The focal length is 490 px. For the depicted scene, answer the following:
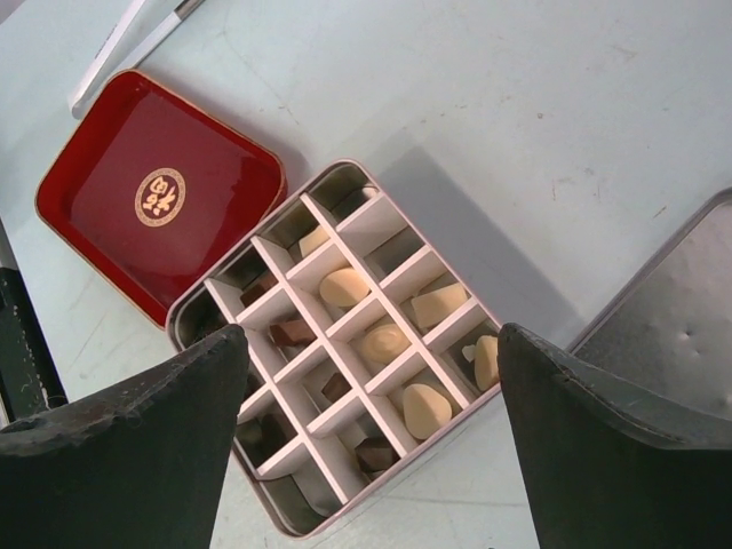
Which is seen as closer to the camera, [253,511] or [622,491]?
[622,491]

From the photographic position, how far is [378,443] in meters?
0.32

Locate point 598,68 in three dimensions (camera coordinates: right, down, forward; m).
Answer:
(0.165, -0.146, 0.344)

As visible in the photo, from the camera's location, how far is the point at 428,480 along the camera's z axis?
32.4cm

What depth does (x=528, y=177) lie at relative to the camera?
0.34 m

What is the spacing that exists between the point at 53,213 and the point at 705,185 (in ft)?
1.80

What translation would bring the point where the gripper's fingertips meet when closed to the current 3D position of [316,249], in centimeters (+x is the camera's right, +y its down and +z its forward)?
(-3.4, -3.4, 17.9)

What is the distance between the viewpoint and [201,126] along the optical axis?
17.66 inches

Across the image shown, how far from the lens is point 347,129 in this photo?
401 mm

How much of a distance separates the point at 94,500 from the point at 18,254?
531 millimetres

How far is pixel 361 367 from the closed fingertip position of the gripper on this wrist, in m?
0.18

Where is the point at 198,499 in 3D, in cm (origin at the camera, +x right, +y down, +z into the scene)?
(-3.7, 5.0, 10.9)

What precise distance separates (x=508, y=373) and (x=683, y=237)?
235 millimetres

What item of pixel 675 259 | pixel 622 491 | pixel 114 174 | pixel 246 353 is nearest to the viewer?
pixel 622 491

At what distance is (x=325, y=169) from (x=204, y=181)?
0.15 meters

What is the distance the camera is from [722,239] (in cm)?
29.7

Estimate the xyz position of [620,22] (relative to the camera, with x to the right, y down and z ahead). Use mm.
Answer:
(182, -180, 346)

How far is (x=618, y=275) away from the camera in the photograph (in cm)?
31.2

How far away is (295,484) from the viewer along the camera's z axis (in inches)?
13.61

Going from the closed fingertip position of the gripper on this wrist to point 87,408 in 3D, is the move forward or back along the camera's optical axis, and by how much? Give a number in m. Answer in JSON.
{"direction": "back", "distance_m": 0.063}

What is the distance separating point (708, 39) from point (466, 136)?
0.559ft

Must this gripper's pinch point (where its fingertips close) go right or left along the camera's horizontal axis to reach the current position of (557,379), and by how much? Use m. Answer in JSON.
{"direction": "right", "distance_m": 0.038}

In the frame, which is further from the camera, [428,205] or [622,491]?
[428,205]

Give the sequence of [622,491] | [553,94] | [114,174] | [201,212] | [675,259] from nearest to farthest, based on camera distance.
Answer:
[622,491], [675,259], [553,94], [201,212], [114,174]

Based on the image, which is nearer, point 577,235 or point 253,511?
point 577,235

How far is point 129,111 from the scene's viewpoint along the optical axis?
1.585 ft

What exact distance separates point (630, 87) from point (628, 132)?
3.4 centimetres
